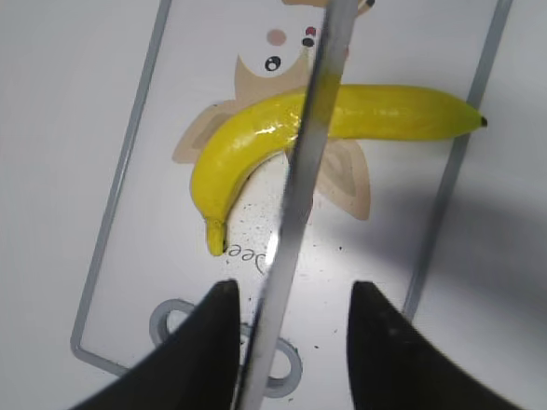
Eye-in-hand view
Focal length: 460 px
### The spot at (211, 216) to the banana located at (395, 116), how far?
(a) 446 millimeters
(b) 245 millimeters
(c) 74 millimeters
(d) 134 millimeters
(d) 134 millimeters

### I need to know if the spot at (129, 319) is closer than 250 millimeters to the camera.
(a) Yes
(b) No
(b) No

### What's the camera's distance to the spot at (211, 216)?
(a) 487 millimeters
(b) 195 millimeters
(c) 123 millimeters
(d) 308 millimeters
(d) 308 millimeters

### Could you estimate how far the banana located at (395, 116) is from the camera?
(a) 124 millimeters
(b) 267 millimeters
(b) 267 millimeters

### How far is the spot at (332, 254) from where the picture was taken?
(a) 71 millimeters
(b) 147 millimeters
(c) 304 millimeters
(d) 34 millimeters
(c) 304 millimeters

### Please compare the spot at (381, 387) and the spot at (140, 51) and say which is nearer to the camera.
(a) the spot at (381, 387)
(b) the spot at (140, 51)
(a) the spot at (381, 387)

